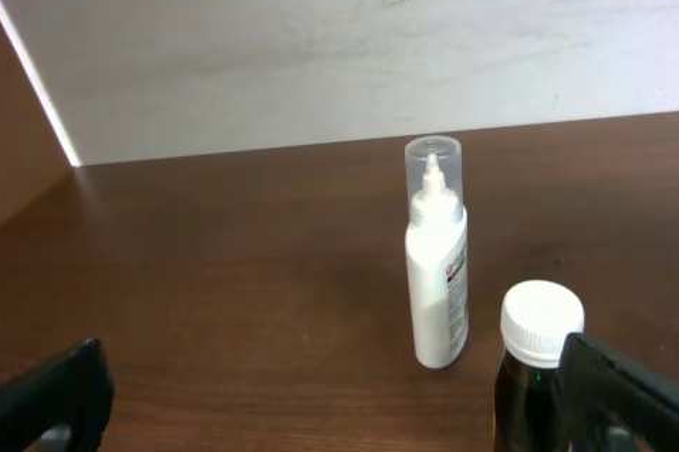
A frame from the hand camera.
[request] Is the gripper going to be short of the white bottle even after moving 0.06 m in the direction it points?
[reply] yes
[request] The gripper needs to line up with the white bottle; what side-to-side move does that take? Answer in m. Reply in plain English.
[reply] For the fingers to line up with the white bottle, the hand should shift 0.055 m right.
